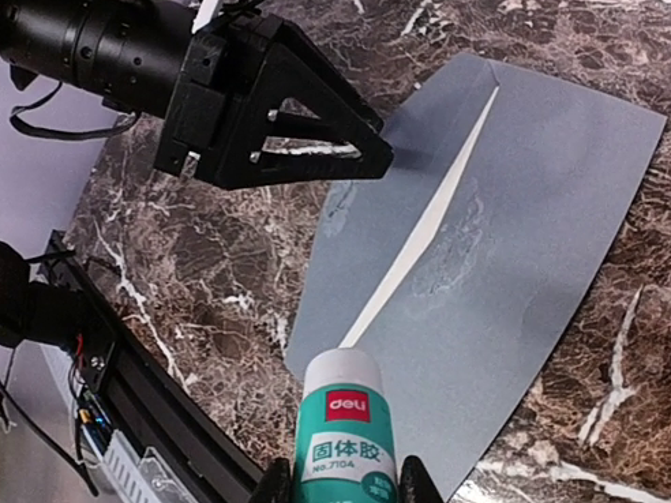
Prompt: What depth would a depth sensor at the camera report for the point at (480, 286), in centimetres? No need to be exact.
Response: Depth: 22cm.

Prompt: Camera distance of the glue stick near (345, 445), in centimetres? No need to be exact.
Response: Depth: 9cm.

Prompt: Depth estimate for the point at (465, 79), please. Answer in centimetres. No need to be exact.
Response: Maybe 26cm.

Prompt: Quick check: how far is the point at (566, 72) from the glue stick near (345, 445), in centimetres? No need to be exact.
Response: Around 23cm, point to point.

